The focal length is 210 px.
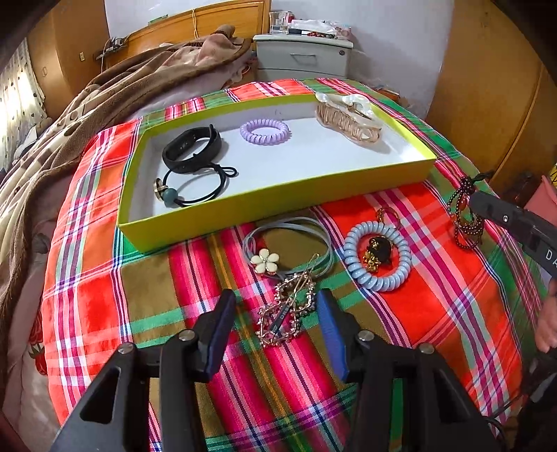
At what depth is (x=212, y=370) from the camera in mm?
67

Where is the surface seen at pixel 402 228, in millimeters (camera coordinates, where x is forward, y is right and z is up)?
(152, 103, 9)

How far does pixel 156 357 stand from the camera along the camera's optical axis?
66 mm

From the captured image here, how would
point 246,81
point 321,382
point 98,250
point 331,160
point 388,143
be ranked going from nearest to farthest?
point 321,382
point 98,250
point 331,160
point 388,143
point 246,81

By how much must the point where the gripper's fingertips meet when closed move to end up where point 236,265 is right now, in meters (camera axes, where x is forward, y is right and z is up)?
(0.006, -0.025, 0.018)

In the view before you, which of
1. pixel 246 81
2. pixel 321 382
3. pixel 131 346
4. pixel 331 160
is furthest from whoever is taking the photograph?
pixel 246 81

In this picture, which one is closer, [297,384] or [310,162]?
[297,384]

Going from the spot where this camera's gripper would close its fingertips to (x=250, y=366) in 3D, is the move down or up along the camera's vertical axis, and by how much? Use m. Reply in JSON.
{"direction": "down", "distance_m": 0.035}

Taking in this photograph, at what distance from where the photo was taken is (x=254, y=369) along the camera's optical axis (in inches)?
4.01

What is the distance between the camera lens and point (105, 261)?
0.432 feet

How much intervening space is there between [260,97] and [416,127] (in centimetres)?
25.0

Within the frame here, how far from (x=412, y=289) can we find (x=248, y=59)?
3.242ft

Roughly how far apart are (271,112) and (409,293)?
233mm

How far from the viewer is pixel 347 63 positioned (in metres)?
0.608

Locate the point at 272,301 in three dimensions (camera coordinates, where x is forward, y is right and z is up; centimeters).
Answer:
(12.3, -0.2, -3.7)

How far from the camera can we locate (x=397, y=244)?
0.138 metres

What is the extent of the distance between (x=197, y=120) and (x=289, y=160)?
11.8 centimetres

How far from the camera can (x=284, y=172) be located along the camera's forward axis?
0.178 meters

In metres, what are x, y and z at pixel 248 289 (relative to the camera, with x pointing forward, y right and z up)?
(0.128, -0.016, -0.031)

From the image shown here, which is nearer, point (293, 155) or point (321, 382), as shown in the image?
point (321, 382)

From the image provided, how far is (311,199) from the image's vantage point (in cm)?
14.8

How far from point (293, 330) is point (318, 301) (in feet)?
0.071

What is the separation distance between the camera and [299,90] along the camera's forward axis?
0.972 ft

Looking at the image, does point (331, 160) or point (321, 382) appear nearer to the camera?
point (321, 382)

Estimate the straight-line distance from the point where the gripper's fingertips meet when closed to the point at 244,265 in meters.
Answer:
0.027

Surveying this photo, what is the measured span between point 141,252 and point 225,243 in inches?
2.60

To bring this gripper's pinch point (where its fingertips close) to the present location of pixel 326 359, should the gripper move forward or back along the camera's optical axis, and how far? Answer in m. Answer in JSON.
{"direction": "back", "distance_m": 0.027}
